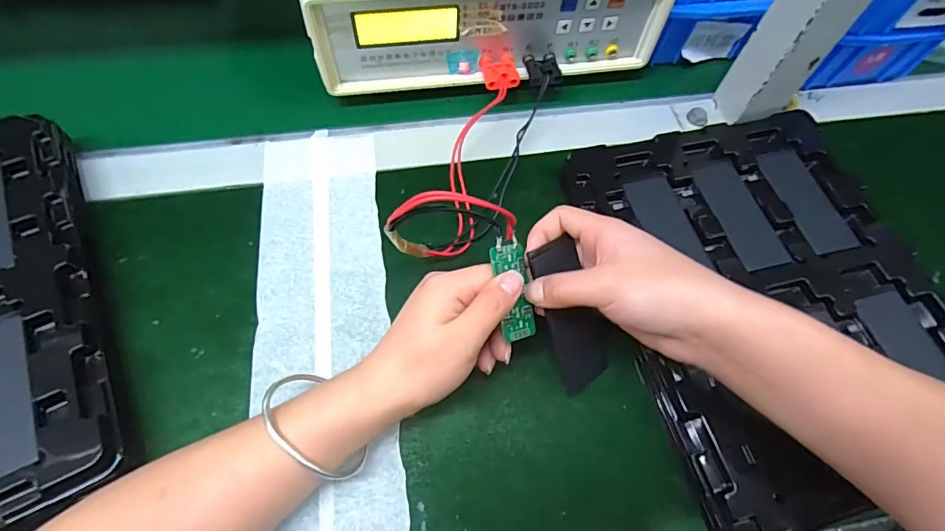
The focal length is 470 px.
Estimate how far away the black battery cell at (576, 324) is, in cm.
30.4
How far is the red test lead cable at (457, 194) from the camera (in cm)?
34.8
